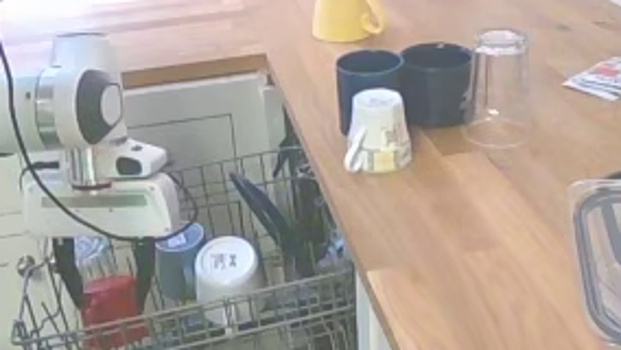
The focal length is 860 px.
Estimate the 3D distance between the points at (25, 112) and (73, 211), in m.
0.19
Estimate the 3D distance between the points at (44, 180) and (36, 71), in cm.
18.0
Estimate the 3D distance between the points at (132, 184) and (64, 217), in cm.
10.6
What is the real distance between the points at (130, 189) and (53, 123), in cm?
16.1
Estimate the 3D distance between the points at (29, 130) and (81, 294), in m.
0.28
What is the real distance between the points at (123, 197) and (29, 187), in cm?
12.5
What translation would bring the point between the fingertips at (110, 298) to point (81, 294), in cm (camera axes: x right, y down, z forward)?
-3.9, -0.4, 0.8
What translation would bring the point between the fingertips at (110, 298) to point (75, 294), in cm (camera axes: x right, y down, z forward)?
-4.4, -0.7, -0.4
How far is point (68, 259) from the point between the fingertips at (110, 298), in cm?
7.4
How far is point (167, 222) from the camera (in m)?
1.06
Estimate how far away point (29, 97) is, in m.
0.94
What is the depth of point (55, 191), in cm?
108.1
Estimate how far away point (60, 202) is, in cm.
108.4
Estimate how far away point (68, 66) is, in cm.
96.8
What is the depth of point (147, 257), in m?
1.09
